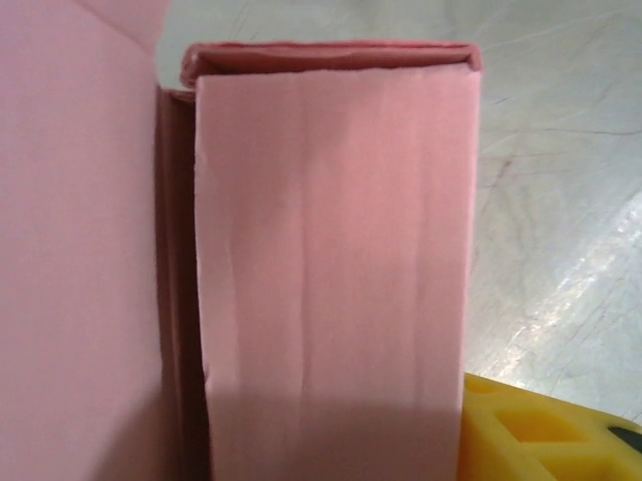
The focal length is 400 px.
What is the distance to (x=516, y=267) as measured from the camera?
0.506ft

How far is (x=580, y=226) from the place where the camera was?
5.88 inches

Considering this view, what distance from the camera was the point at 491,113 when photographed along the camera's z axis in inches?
5.80

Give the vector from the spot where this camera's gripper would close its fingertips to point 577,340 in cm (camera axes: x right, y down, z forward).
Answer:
(10.4, 0.4, 6.3)

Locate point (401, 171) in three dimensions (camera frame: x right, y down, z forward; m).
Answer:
(0.011, -0.009, 0.052)

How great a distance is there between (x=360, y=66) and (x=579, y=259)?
0.14 m

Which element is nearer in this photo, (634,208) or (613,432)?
(613,432)

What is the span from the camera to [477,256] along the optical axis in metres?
0.15

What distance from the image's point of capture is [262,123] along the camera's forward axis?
0.05 metres

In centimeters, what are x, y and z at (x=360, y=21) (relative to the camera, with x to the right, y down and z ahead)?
(1.7, -8.3, 14.8)

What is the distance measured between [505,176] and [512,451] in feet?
0.38

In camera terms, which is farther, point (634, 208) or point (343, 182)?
point (634, 208)

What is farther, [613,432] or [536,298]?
[536,298]

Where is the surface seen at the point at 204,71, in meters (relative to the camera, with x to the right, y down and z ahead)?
(-0.015, -0.023, 0.052)

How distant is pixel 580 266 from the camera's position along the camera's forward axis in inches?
5.96

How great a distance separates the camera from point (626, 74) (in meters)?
0.14

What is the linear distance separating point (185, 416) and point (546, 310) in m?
0.14

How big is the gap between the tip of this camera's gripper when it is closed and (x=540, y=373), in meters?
0.11

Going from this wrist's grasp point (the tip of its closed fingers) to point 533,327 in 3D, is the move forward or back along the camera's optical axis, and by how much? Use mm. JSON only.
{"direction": "forward", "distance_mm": 64}

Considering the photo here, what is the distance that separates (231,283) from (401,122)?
3.1cm

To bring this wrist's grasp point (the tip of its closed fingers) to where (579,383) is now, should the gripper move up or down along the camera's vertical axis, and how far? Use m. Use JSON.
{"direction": "down", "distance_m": 0.022}

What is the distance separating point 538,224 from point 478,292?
0.112ft

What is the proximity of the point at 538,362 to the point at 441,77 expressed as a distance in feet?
0.49

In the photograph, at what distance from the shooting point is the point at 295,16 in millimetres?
150

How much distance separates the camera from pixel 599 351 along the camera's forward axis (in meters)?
0.15
